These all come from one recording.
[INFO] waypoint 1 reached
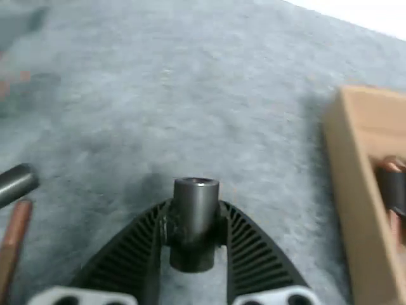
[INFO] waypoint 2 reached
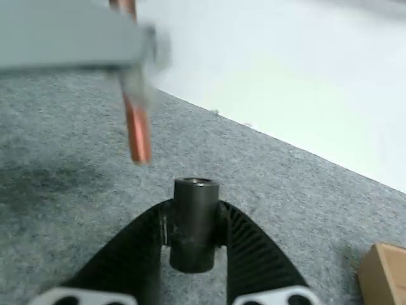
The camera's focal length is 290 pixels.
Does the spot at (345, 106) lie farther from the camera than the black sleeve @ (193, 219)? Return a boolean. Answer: true
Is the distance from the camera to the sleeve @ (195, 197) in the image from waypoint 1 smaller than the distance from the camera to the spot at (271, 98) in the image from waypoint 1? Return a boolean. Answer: true
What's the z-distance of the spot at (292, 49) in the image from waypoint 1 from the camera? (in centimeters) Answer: The distance from the camera to the spot at (292, 49) in the image from waypoint 1 is 31.5 cm.
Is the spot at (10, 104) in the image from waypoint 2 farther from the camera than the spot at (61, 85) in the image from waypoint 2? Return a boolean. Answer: false
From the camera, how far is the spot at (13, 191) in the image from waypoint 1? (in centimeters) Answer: The spot at (13, 191) in the image from waypoint 1 has a depth from the camera of 16.5 cm.
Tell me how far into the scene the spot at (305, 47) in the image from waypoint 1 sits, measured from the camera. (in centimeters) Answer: The spot at (305, 47) in the image from waypoint 1 is at a depth of 32.2 cm.
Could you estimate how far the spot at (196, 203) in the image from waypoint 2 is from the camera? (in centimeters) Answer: The spot at (196, 203) in the image from waypoint 2 appears at a camera distance of 10.8 cm.
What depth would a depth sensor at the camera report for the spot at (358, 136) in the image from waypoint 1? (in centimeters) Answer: The picture puts the spot at (358, 136) in the image from waypoint 1 at a depth of 19.1 cm.
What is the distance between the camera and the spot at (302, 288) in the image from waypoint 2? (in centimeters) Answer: From the lens, the spot at (302, 288) in the image from waypoint 2 is about 7.7 cm away.
